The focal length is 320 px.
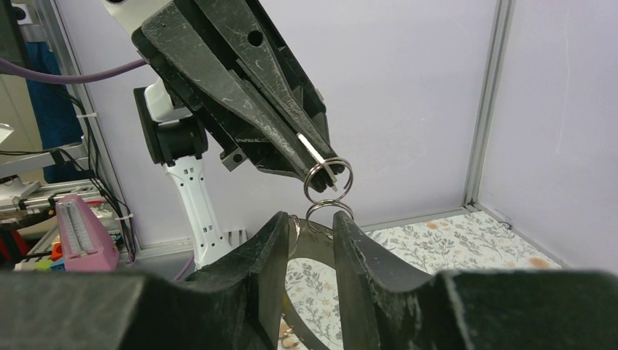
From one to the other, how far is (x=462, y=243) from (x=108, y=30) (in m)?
0.954

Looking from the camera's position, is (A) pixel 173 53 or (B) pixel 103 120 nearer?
(A) pixel 173 53

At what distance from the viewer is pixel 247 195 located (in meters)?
0.870

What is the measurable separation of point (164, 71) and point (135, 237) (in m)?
0.801

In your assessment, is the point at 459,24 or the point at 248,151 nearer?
the point at 248,151

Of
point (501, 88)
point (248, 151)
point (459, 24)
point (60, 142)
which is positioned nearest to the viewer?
point (248, 151)

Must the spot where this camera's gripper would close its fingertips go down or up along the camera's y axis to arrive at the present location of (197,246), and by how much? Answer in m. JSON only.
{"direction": "down", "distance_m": 0.097}

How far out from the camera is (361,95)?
0.825m

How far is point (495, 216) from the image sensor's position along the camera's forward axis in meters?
0.922

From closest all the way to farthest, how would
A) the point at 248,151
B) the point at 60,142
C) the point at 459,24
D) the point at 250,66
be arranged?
the point at 250,66
the point at 248,151
the point at 60,142
the point at 459,24

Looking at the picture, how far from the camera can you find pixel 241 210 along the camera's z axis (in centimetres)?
88.6

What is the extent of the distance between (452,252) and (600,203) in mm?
314

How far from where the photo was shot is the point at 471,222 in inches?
35.46

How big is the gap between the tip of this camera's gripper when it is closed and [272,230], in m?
0.038

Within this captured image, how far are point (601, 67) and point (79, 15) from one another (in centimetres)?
103.8

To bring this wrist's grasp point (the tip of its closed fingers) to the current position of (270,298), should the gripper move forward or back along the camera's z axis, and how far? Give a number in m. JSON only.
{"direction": "back", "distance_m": 0.060}

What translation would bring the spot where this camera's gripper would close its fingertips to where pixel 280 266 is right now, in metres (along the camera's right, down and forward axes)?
(-0.010, 0.012, -0.040)

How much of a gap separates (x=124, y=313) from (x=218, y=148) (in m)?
0.804

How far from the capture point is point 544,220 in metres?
0.784

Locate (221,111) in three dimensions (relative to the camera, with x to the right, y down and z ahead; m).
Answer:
(-0.052, -0.039, 0.183)

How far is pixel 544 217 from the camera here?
30.95 inches

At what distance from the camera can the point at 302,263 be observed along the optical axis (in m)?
0.773

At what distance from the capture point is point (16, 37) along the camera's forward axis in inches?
18.87

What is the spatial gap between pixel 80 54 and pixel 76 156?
0.727ft

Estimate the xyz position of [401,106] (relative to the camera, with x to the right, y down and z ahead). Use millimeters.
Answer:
(244, -197, 862)

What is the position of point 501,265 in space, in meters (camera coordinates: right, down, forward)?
(0.445, 0.203, 0.733)

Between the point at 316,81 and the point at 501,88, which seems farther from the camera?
the point at 501,88
